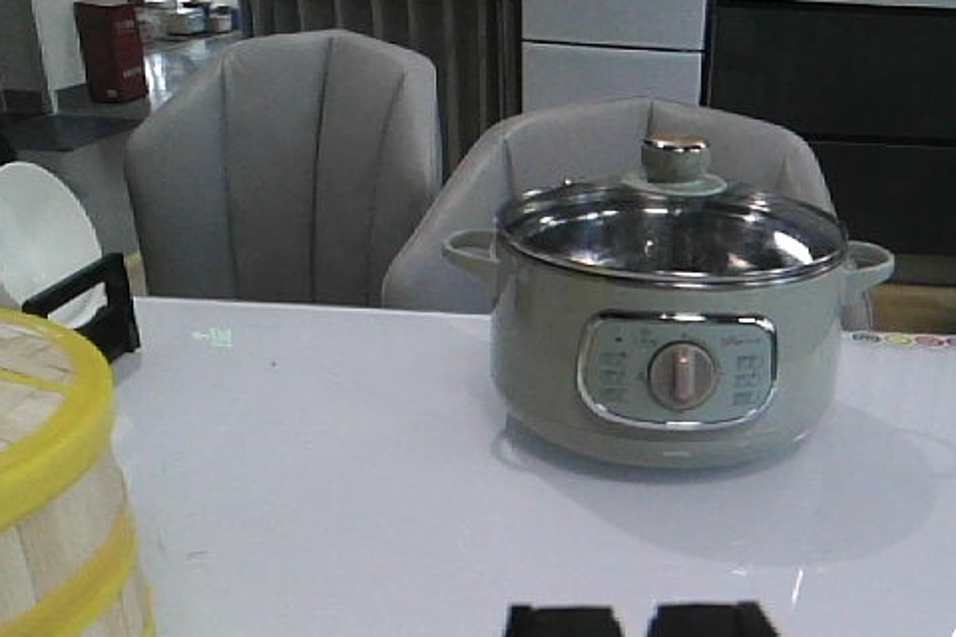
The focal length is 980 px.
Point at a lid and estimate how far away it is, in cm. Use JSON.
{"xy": [696, 235], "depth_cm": 64.2}
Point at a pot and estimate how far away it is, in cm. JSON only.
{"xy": [668, 307], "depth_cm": 56.4}
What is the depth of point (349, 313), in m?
0.874
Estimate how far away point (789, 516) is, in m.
0.603
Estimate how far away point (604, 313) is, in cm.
57.4
